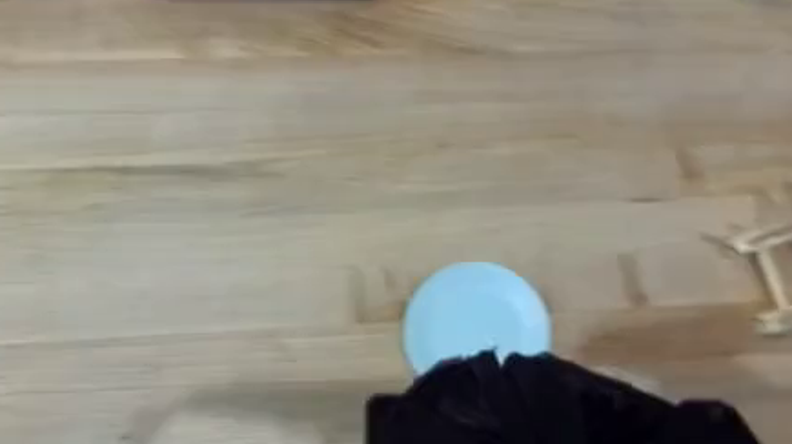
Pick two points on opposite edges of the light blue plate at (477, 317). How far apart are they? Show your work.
Physical size: about 11.5 cm
Edges: (402, 325), (544, 300)
Size in pixels = sqrt((544 - 402)^2 + (325 - 300)^2) = 144 px
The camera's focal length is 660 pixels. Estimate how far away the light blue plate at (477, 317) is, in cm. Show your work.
Distance = focal length * physical size / size in pixels = 660 * 11.5 / 144 = 52.7 cm
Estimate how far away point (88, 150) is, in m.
0.529
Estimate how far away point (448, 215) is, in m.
0.541
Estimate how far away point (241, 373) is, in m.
0.507
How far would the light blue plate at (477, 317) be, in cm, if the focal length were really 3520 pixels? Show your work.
Distance = focal length * physical size / size in pixels = 3520 * 11.5 / 144 = 281.1 cm
